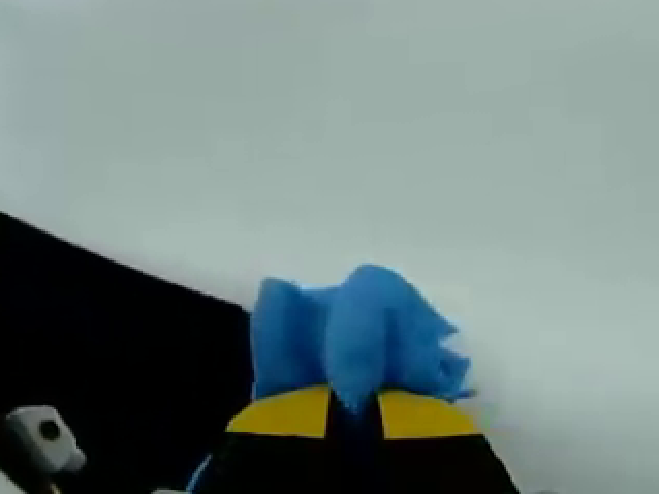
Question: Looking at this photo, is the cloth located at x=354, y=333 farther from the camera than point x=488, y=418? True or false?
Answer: false

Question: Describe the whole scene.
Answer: A crumpled blue piece of fabric sits at the tips of a black and yellow gripper. Behind it is a plain pale grey surface, with a large black area on the left. A small whitish part with a dark round spot shows at the lower left.

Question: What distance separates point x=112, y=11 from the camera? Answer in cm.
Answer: 28.1

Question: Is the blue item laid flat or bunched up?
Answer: The blue item is bunched up.

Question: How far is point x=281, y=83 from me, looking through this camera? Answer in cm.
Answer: 22.7

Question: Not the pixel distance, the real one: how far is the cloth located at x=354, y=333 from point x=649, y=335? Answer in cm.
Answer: 14.8

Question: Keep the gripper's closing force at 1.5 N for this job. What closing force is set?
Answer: 1.5 N

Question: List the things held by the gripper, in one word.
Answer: Cloth

